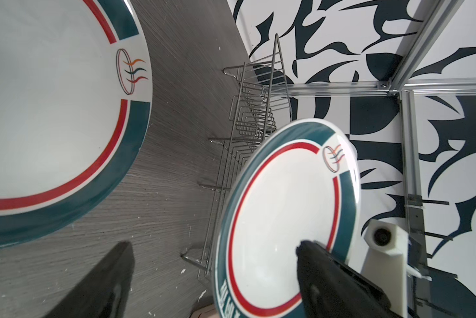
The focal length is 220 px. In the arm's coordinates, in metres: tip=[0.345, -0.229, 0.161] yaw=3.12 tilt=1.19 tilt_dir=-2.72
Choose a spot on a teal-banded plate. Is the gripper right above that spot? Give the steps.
Teal-banded plate: at (23, 79)
Going straight down, the gripper lands at: (28, 206)
Gap right in the picture ≈ 0.005 m (as if seen from straight overhead; perspective puts the point's pixel left of the landing spot)
Gap up in the picture ≈ 0.081 m
Picture right, in the arm's axes = (cos(yaw), sin(yaw)) = (cos(3.12), sin(3.12)) = (-1.000, 0.022)
Picture up, in the arm's axes = (-sin(yaw), cos(yaw)) = (-0.022, -1.000)
Move = gap right * picture right + gap up * picture up = 0.005 * (-1.000, 0.022) + 0.081 * (-0.022, -1.000) = (-0.007, -0.081) m
Target = tip + move = (0.345, -0.229) + (-0.007, -0.081) = (0.338, -0.310) m
Length of the move = sqrt((-0.007)^2 + (-0.081)^2) = 0.081 m
Lined up (within 0.02 m)? 0.081 >= 0.02, so no
